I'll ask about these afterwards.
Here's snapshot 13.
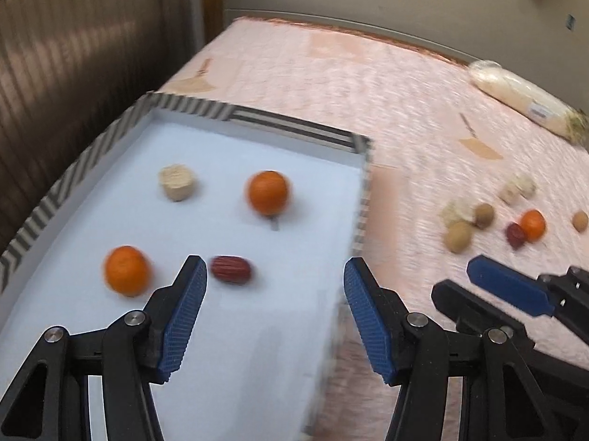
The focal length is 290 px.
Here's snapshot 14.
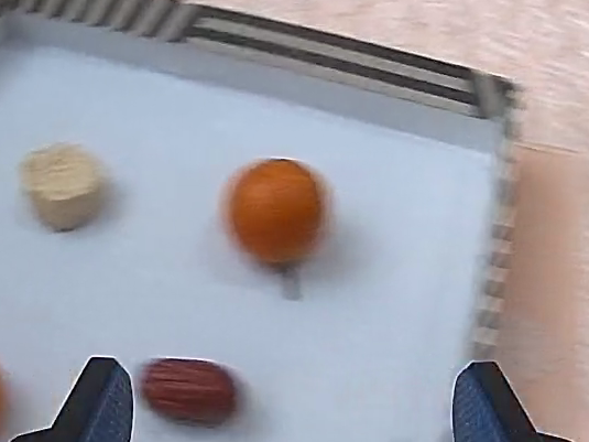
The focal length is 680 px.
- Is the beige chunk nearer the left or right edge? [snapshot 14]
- Left.
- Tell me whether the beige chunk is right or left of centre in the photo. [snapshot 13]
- Left.
